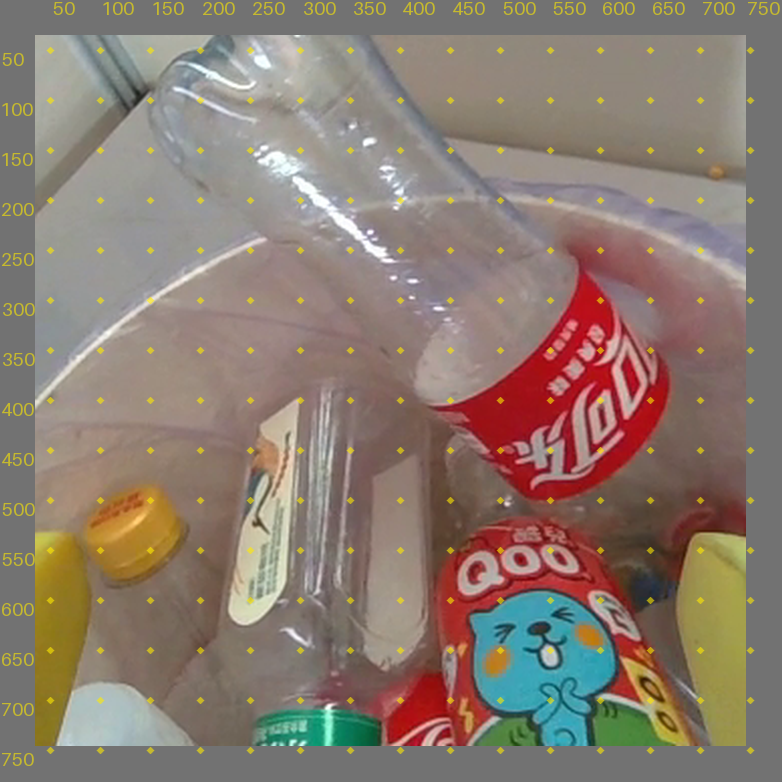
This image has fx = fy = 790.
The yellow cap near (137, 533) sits 257mm from the camera.
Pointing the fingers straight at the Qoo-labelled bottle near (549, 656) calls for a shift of 43mm to the right and 103mm down.
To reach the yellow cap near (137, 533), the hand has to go left.
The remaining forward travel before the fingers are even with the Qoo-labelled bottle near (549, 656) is 71mm.
